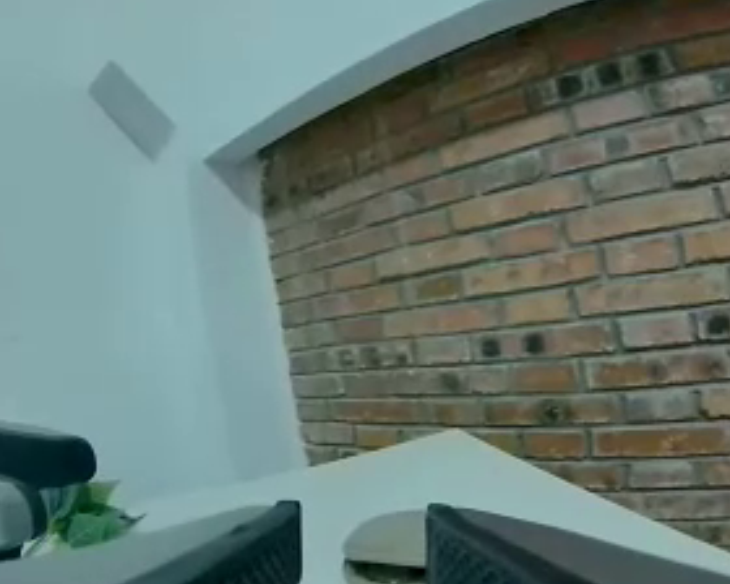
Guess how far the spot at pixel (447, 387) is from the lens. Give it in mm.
723 mm.
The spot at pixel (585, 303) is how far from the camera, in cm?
58.4 cm.
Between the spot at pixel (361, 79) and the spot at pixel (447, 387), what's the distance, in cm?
59.7 cm.
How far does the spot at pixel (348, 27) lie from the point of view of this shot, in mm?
636 mm.
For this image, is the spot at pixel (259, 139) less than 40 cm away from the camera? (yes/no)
No.
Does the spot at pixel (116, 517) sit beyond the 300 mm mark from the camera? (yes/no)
Yes.
